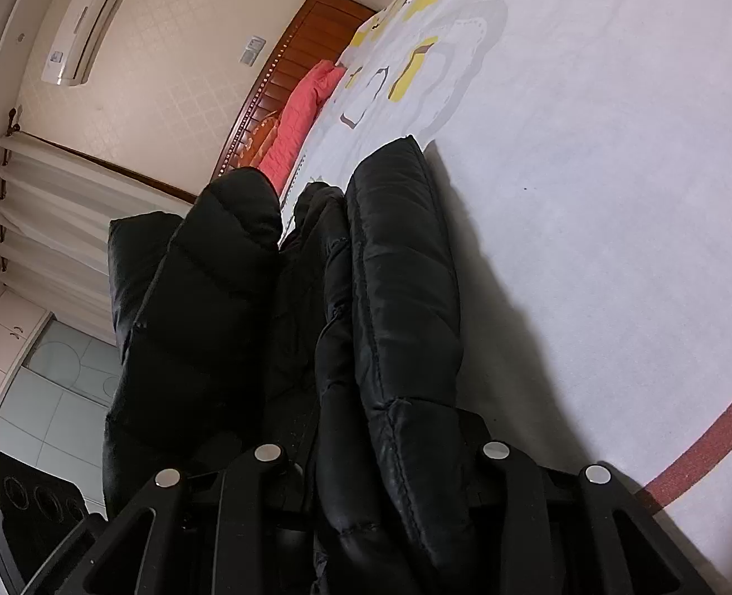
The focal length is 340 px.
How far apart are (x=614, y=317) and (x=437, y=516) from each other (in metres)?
0.058

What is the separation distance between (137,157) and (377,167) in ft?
7.075

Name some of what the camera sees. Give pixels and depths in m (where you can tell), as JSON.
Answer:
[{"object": "jacket", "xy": [396, 291]}, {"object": "bedsheet", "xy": [630, 206], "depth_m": 0.064}]

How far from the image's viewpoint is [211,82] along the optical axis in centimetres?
146.1

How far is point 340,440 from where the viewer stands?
0.081 metres

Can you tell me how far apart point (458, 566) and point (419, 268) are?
8.7 cm

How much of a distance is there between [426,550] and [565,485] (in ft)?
0.113

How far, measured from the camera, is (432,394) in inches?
3.28

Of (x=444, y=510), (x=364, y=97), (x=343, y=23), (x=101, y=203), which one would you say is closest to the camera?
(x=444, y=510)

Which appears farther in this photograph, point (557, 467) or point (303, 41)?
point (303, 41)

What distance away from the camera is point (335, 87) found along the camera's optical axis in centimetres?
107.6

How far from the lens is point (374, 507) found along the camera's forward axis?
0.066 m

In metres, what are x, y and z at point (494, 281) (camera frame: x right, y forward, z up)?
(0.040, 0.102, 0.005)

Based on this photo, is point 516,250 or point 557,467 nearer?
point 557,467

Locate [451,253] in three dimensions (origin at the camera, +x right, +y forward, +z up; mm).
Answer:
(30, 118, 15)

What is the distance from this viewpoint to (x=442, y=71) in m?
0.199

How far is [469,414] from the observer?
0.279ft

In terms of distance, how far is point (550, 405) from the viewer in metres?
0.070
